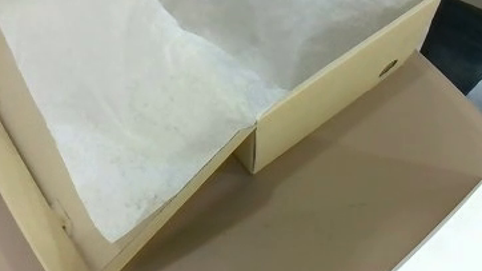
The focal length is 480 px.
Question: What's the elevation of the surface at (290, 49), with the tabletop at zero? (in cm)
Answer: ~1.8 centimetres

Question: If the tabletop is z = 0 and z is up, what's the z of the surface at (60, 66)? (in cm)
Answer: ~5.9 centimetres

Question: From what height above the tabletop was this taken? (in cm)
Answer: ~42.8 centimetres

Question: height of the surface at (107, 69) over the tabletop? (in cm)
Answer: ~8.1 centimetres

